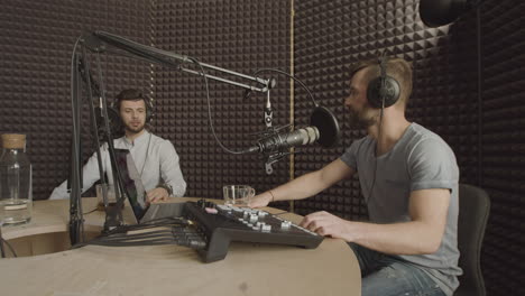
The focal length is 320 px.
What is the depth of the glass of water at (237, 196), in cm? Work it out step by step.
Edge pixels: (222, 194), (255, 194)
Actual size ≈ 14.2 cm
Size in pixels = 255 − 222 = 33 px
Distance = focal length × actual size ÷ size in pixels = 320 × 14.2 ÷ 33 = 137.7 cm
